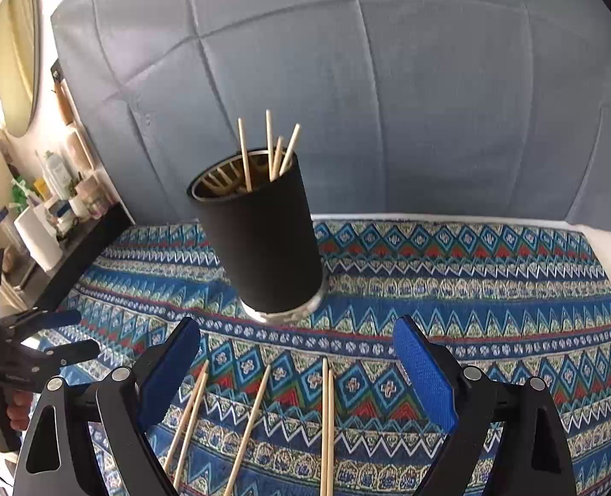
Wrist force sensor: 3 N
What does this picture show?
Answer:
A robot gripper with blue pads faces a black cylindrical container holding thin wooden sticks, with more sticks lying on a patterned cloth.
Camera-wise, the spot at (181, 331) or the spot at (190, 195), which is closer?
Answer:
Comparing the spot at (181, 331) with the spot at (190, 195), the nearer to the camera is the spot at (181, 331).
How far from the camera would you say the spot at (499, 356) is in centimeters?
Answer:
The spot at (499, 356) is at a depth of 20.1 cm.
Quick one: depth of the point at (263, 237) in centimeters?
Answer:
The estimated depth of the point at (263, 237) from the camera is 22.4 cm.
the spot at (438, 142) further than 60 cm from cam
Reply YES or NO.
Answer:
NO.
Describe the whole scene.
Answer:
A black cylindrical container with a few thin sticks in it stands on a blue cloth with rows of geometric patterns, and more sticks lie on the cloth in front of it. A creased blue-grey sheet hangs behind, and a dark shelf crowded with bottles and other items is on the left. The dark jaws of a gripper with blue pads reach in from the bottom, and part of another dark device is at the left edge.
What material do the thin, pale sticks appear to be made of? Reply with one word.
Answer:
Wood
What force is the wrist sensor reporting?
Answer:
The wrist sensor is reporting a force of 3 N.
